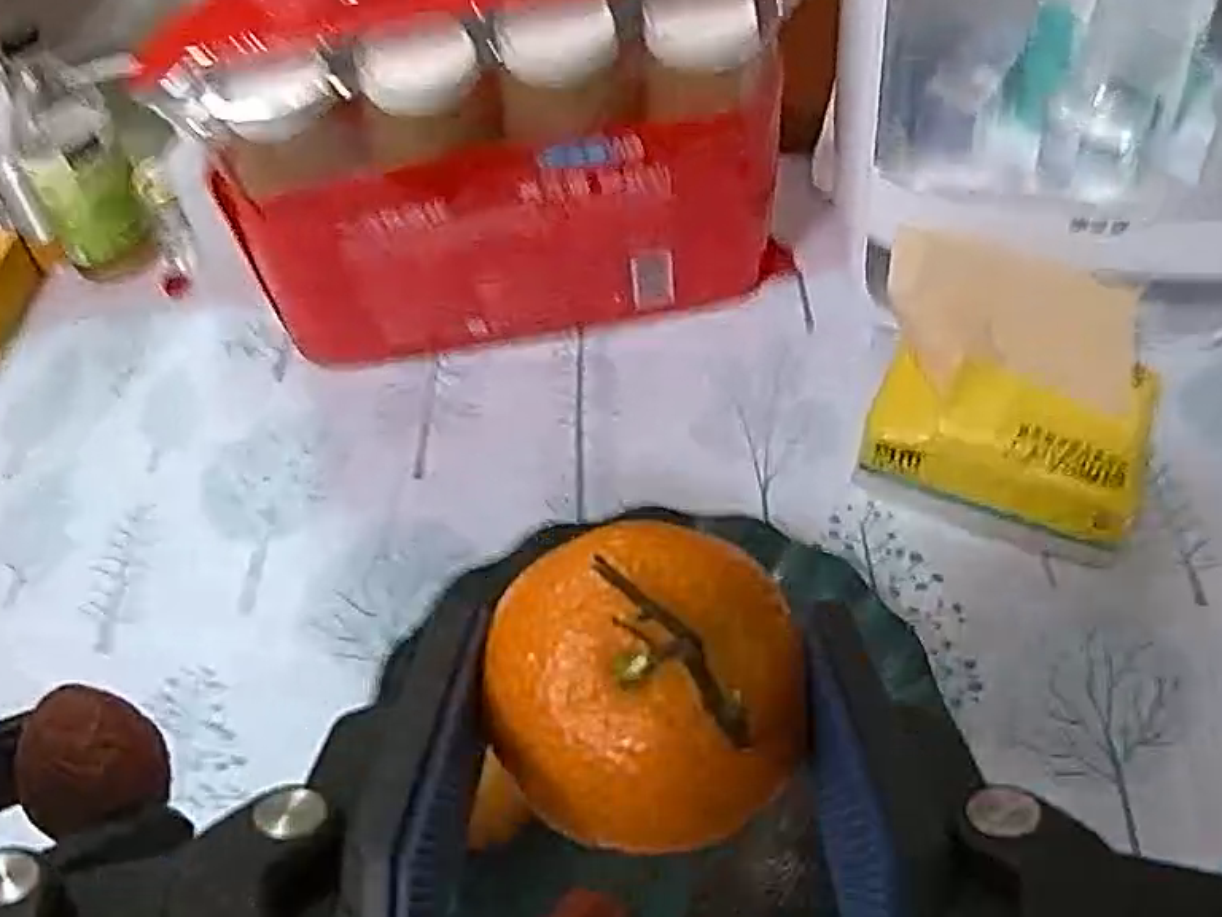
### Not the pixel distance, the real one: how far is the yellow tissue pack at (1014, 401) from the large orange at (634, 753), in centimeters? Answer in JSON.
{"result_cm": 36.1}

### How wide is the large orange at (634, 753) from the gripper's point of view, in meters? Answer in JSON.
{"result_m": 0.037}

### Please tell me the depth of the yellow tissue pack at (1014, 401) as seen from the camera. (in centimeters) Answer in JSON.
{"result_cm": 41.8}

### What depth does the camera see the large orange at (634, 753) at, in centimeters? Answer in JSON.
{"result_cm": 10.0}

